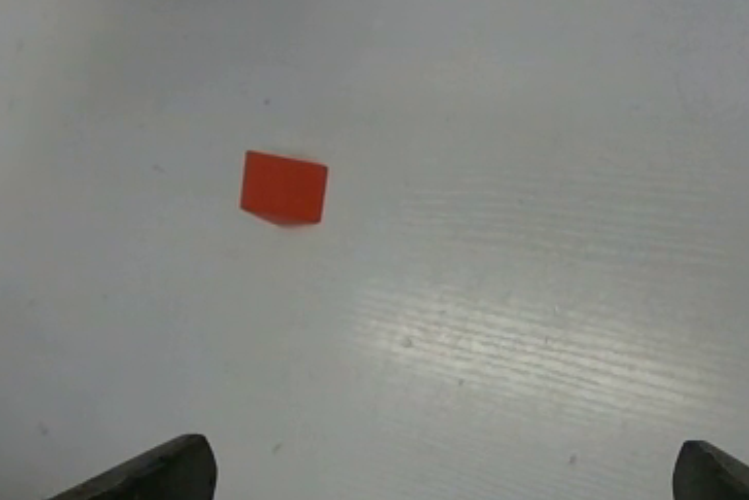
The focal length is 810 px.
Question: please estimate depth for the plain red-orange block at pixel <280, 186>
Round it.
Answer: Approximately 39 centimetres.

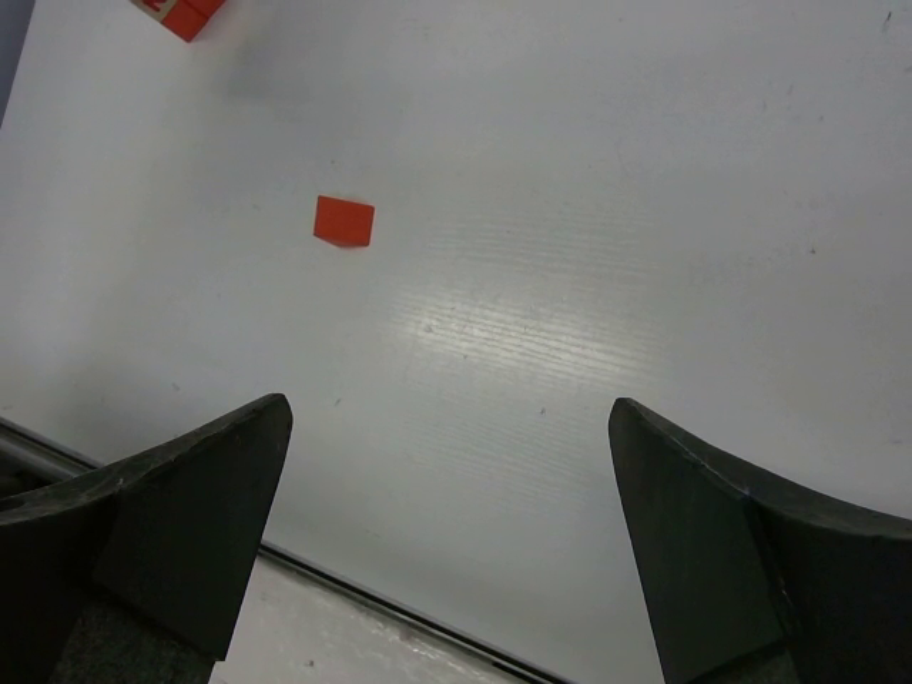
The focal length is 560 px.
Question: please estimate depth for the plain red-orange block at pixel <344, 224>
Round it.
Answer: Approximately 40 centimetres.

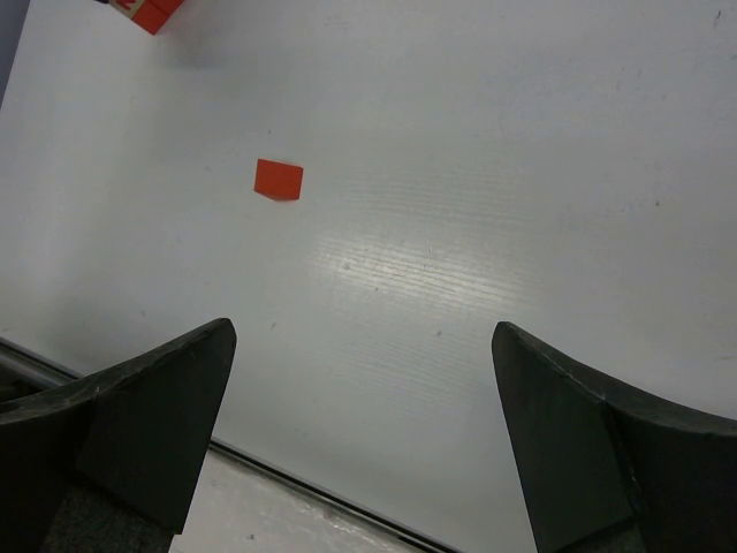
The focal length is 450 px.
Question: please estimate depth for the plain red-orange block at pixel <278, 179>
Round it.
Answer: Approximately 39 centimetres.

